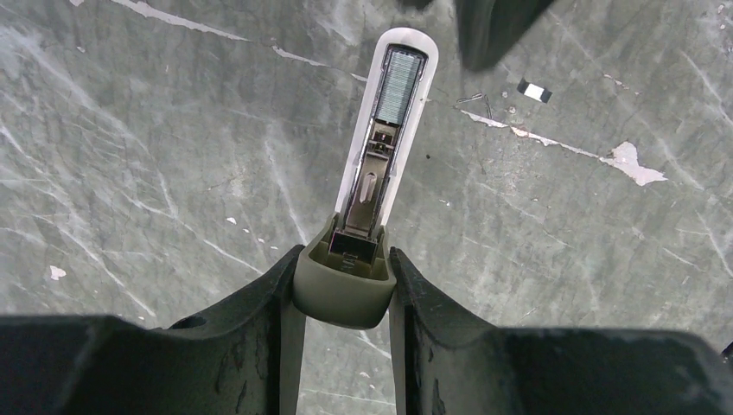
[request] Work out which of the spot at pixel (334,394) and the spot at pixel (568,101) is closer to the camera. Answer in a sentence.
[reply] Between the spot at pixel (334,394) and the spot at pixel (568,101), the one that comes first in depth is the spot at pixel (568,101).
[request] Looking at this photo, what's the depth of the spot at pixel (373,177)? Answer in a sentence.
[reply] Seen from the camera, the spot at pixel (373,177) lies at a depth of 17.1 cm.
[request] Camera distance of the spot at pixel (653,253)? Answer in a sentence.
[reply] The depth of the spot at pixel (653,253) is 21.3 cm.
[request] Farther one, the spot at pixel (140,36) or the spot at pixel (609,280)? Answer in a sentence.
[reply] Checking the spot at pixel (140,36) against the spot at pixel (609,280), the farther from the camera turns out to be the spot at pixel (609,280).
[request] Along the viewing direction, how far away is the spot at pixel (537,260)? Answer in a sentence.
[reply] The spot at pixel (537,260) is at a depth of 22.1 cm.
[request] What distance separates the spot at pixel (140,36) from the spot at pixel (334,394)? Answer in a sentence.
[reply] The Euclidean distance from the spot at pixel (140,36) to the spot at pixel (334,394) measures 26.0 cm.
